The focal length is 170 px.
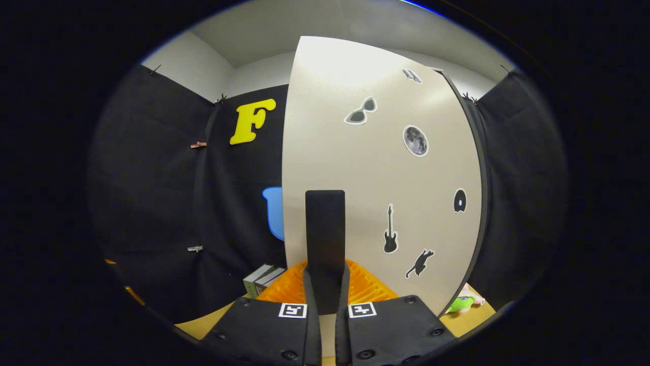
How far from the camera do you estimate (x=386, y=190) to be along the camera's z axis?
0.569ft

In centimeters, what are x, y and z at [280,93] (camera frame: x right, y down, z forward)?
(-27.7, -65.0, 81.5)

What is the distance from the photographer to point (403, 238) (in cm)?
17.2

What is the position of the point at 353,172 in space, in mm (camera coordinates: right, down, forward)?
(29, -17, 169)

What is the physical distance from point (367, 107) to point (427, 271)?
27.3cm

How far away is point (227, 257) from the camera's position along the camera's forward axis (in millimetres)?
707

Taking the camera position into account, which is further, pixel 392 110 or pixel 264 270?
pixel 264 270

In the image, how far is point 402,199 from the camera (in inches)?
6.81

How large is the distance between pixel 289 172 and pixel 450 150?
222 millimetres

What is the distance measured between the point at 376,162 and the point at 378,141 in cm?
2.9

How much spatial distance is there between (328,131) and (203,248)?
41.15 inches

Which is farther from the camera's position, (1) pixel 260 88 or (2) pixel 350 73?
(1) pixel 260 88

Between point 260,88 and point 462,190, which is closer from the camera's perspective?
point 462,190

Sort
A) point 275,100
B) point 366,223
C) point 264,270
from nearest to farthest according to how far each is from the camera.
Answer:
point 366,223, point 264,270, point 275,100

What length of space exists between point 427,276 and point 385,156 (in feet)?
0.693

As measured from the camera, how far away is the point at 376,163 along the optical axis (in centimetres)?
17.4

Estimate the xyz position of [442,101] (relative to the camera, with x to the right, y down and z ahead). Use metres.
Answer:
(0.193, -0.159, 0.181)

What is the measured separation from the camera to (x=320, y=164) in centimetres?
16.7

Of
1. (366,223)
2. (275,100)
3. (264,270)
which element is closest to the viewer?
(366,223)

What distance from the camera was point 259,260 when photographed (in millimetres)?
689

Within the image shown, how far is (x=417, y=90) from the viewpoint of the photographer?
179 mm

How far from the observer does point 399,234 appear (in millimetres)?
172

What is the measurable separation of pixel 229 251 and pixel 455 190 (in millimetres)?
973
